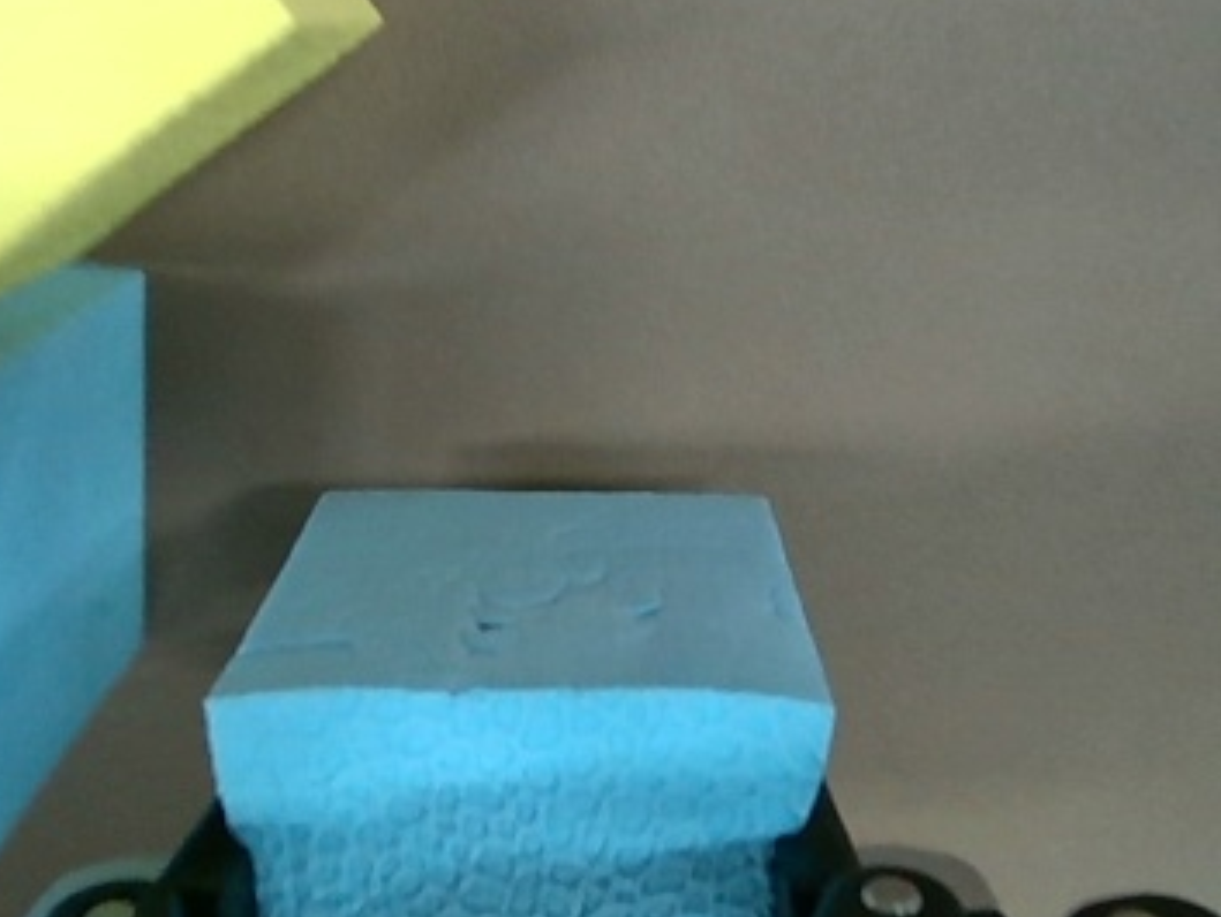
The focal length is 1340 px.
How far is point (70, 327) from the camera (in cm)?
17.0
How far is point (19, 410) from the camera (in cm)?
15.7
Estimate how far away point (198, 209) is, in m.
0.19
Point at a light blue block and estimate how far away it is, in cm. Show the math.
Pixel: (524, 724)
Opposite edges: (226, 802), (811, 802)
Size in pixels = 811 - 226 = 585 px
Physical size ~ 5.5 cm
Depth = focal length * physical size / size in pixels = 1340 * 5.5 / 585 = 12.6 cm
